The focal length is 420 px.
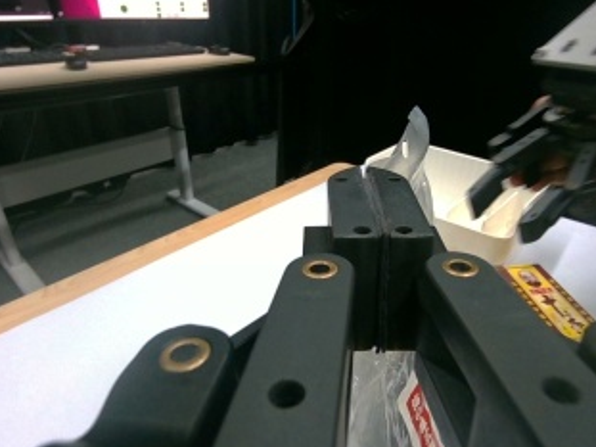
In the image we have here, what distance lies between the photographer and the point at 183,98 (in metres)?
2.540

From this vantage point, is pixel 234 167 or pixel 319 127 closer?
pixel 319 127

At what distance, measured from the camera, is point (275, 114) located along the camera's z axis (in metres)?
3.088

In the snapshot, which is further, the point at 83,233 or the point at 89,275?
the point at 83,233

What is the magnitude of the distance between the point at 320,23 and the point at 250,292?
111.9cm

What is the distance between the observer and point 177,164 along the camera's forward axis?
206.4cm

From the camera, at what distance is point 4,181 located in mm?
1584

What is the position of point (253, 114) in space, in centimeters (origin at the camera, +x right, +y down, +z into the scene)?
(-30.1, -76.2, 294.7)

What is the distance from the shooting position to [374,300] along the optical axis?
90mm

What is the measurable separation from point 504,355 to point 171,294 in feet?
1.525

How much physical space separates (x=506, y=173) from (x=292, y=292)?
30.1cm

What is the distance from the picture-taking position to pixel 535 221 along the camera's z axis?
0.264 meters

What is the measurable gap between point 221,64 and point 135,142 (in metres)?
0.688

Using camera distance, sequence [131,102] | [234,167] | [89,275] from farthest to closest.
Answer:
[234,167] > [131,102] > [89,275]

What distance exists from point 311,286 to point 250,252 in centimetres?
49.0

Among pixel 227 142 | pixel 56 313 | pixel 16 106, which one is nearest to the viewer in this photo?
pixel 56 313

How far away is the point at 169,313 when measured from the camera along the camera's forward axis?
1.491 feet

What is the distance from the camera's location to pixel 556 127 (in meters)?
0.305

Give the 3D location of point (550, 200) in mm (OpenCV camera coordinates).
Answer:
(171, -16, 266)

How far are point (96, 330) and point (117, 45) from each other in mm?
1881

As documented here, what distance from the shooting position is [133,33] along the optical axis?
198.7cm

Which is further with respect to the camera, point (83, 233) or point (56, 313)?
point (83, 233)

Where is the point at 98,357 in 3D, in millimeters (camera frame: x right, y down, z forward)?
(-184, 125, 403)
